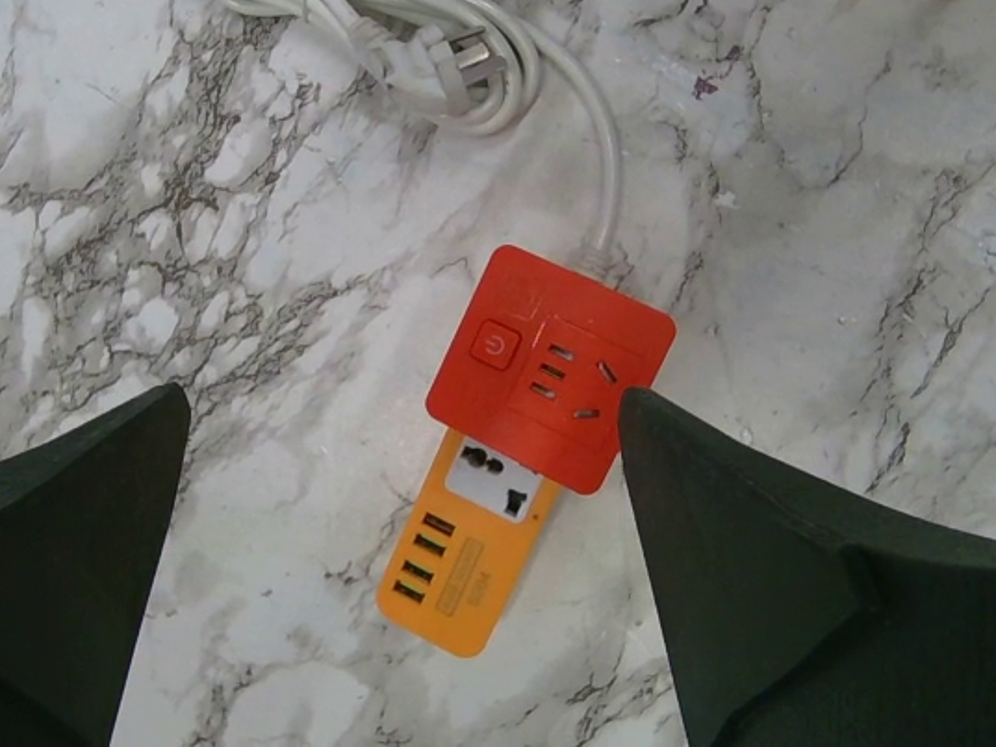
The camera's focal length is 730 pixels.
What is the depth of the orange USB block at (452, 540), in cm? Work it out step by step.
True size ≈ 4.8 cm
Endpoints: (409, 521), (520, 572)
Size in pixels = √((520 − 409)² + (572 − 521)²) = 122 px
Depth = focal length × true size / size in pixels = 730 × 4.8 / 122 = 28.7 cm
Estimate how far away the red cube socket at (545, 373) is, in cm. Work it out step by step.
True size ≈ 5.9 cm
Endpoints: (505, 454), (592, 280)
Size in pixels = √((592 − 505)² + (454 − 280)²) = 195 px
Depth = focal length × true size / size in pixels = 730 × 5.9 / 195 = 22.1 cm
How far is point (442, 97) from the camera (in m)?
0.270
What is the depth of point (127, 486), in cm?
12.0
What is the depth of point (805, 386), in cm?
28.4
